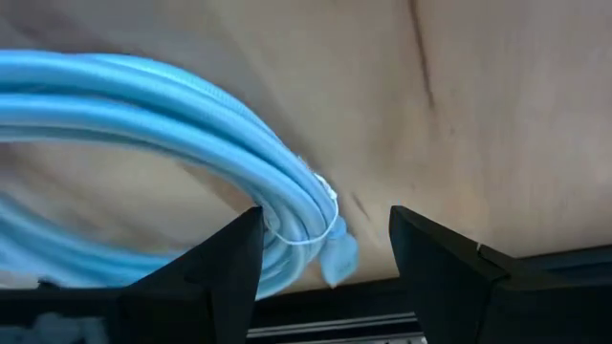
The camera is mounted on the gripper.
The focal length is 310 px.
[request] Check whether the distance from the camera to the blue coil @ (x=163, y=143) exceeds 4.5 centimeters.
[reply] yes
[request] How distant is the point at (x=187, y=257) from the blue coil @ (x=163, y=143)?
[reply] approx 3.4 centimeters
[request] how far between the point at (x=561, y=44) and the point at (x=281, y=155)
[reply] Around 8.3 centimeters, point to point.
